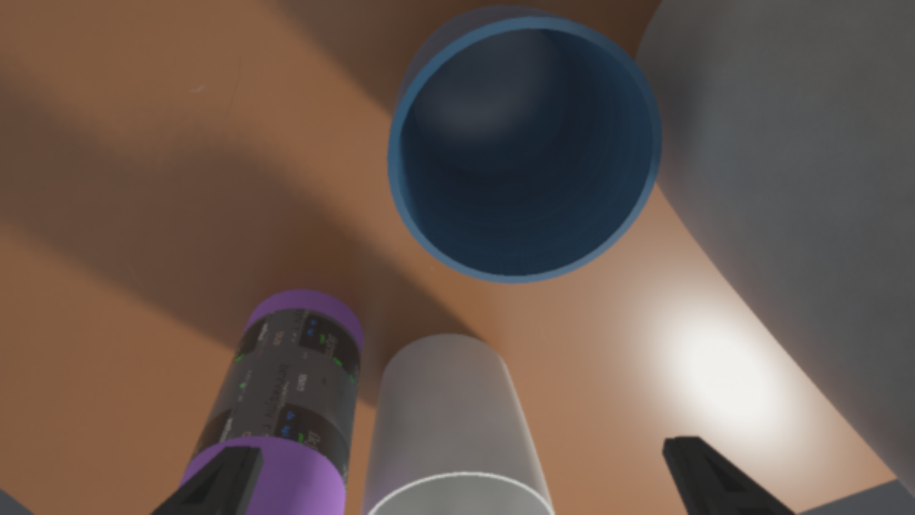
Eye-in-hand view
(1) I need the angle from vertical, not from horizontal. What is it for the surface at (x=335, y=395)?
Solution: 0 degrees.
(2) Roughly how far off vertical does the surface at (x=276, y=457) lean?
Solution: 0 degrees.
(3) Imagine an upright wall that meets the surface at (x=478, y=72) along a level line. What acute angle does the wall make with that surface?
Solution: 90 degrees.
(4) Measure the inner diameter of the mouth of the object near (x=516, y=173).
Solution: 7 centimeters.
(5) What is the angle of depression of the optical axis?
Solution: 61 degrees.
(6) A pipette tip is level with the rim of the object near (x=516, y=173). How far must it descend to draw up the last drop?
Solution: 7 centimeters.
